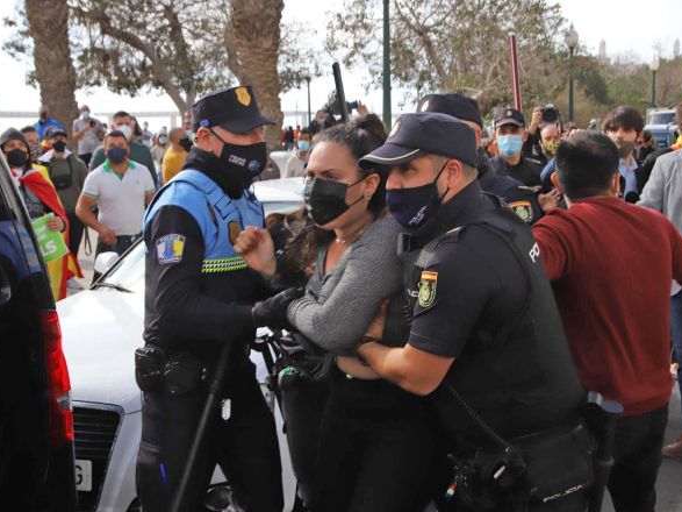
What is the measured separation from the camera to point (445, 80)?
2178cm

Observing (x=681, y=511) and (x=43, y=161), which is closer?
(x=681, y=511)

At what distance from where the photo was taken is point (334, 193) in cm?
249

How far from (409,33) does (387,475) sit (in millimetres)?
20681

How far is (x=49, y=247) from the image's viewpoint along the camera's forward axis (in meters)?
6.45

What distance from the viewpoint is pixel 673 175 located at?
14.3 feet

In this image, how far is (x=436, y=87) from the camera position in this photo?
22.3 m

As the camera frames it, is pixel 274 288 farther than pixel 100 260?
No

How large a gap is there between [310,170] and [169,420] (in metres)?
0.99

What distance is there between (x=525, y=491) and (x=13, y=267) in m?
1.57

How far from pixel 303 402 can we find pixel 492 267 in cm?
95

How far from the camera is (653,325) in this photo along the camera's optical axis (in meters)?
2.57

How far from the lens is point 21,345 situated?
2.22 m

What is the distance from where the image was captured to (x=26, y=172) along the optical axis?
702 centimetres

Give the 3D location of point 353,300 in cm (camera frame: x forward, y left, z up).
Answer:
(221, -4, -13)

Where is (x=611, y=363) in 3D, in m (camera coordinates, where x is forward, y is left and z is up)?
(2.51, -0.89, -0.35)

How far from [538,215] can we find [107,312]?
229 cm

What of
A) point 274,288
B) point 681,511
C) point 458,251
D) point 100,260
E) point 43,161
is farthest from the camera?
point 43,161

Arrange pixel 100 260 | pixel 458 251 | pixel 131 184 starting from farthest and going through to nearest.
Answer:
1. pixel 131 184
2. pixel 100 260
3. pixel 458 251

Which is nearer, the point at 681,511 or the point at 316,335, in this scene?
the point at 316,335

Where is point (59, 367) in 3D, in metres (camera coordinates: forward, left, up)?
(2.40, 0.85, -0.34)

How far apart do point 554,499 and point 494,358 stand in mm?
429

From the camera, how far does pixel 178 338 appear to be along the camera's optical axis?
269 centimetres
